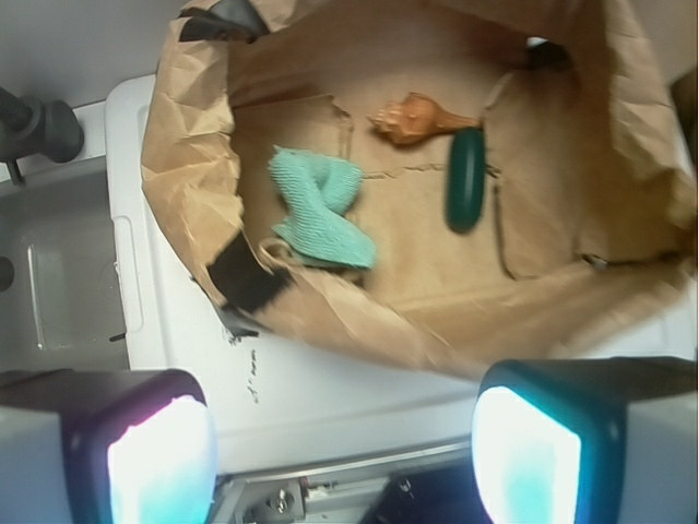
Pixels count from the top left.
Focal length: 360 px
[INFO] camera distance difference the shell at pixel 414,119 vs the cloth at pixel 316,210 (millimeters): 32
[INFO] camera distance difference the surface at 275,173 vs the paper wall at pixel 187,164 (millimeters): 58
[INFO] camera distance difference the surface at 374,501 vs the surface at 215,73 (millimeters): 83
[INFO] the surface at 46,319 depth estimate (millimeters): 272
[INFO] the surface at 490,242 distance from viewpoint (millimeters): 251
